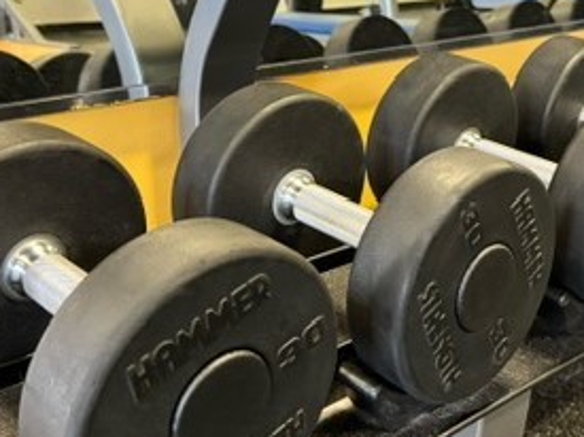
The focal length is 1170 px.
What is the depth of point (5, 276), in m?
0.719
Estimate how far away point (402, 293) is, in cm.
68.4
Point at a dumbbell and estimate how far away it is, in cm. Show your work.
Position in the image: (406, 249)
Edge pixels: (202, 121), (529, 325)
Apparent size = √((529 − 202)² + (325 − 121)²) = 385 px
True size ≈ 24.0 cm
Depth = focal length × true size ÷ apparent size = 1170 × 24.0 ÷ 385 = 72.9 cm
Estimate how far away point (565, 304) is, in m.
0.837
